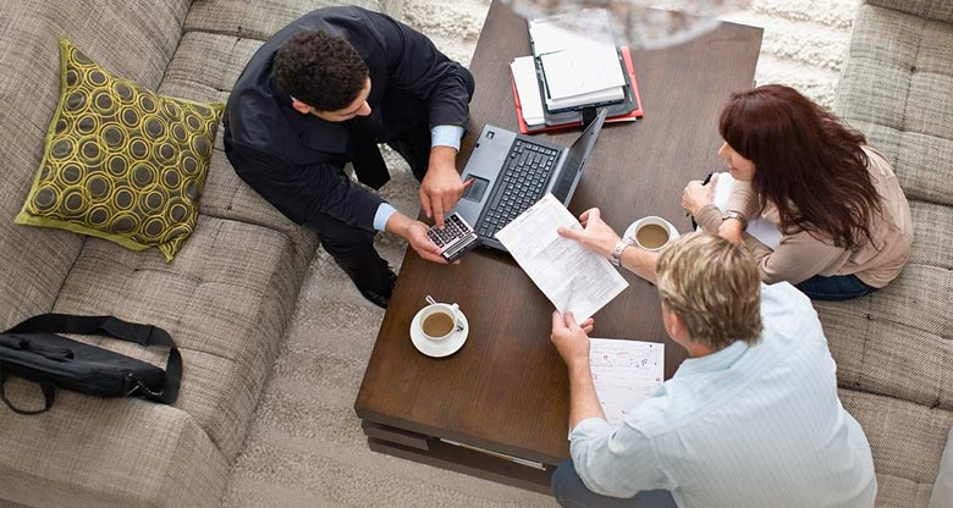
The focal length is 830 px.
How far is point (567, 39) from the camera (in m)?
2.184
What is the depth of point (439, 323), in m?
1.865
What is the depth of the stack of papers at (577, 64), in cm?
211.3
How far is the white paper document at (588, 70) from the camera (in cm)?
208.6
